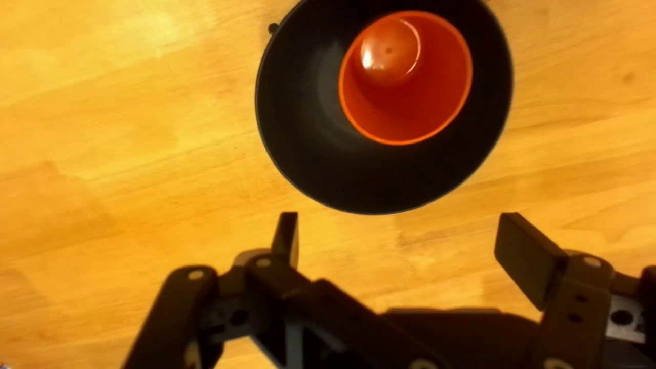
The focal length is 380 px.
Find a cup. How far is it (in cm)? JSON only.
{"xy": [410, 103], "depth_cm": 28.9}
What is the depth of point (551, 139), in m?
0.34
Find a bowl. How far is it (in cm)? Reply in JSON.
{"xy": [368, 179], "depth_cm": 32.9}
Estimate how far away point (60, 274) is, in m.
0.45
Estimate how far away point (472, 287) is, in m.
0.45
